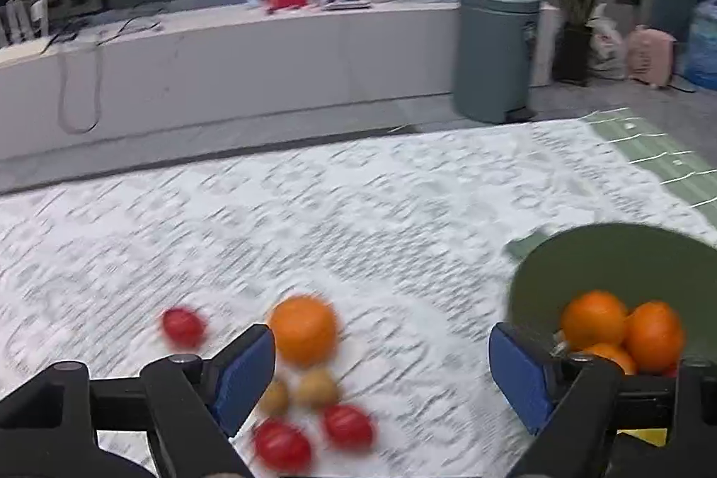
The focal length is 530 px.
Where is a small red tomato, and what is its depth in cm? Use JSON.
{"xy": [349, 427], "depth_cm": 27.0}
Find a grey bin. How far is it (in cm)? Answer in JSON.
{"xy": [498, 18], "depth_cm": 142.8}
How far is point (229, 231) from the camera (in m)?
0.450
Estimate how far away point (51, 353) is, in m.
0.321
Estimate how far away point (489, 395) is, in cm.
31.3
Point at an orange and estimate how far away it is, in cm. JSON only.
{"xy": [301, 324], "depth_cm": 31.6}
